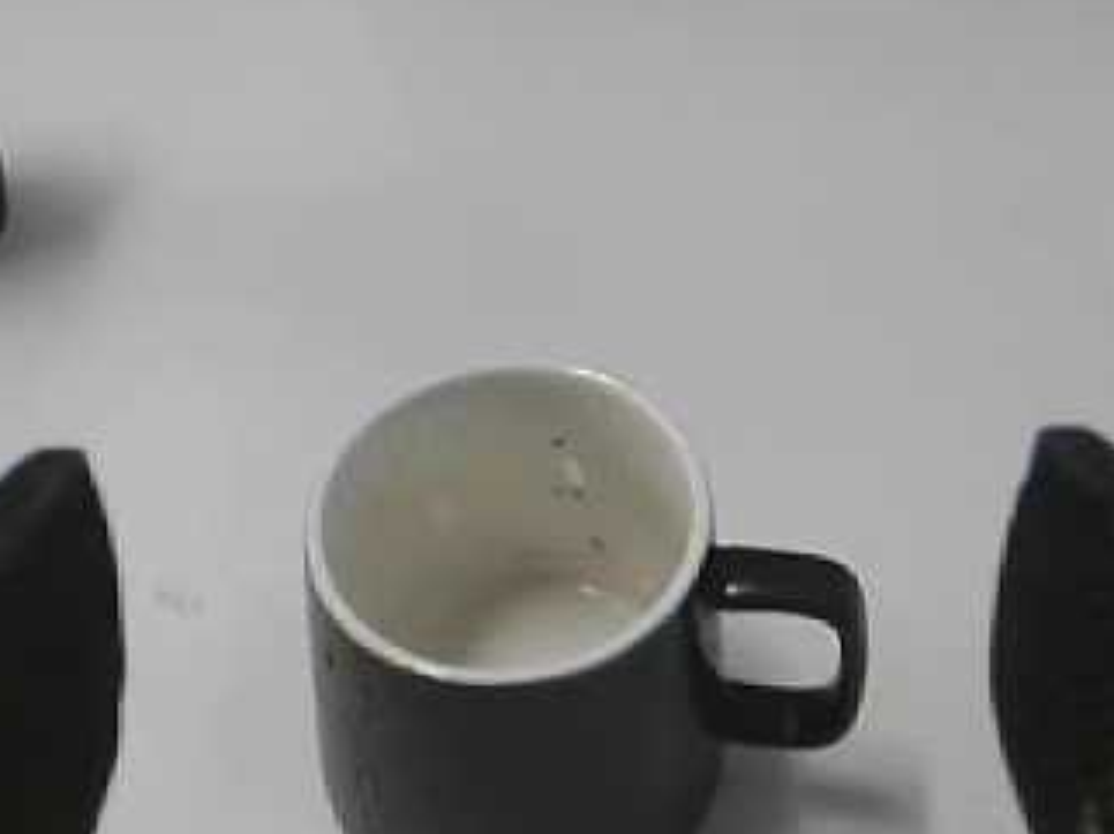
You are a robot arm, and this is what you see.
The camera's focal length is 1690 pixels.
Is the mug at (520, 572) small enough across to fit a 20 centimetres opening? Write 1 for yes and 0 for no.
1

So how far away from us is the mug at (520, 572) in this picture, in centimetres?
39.3

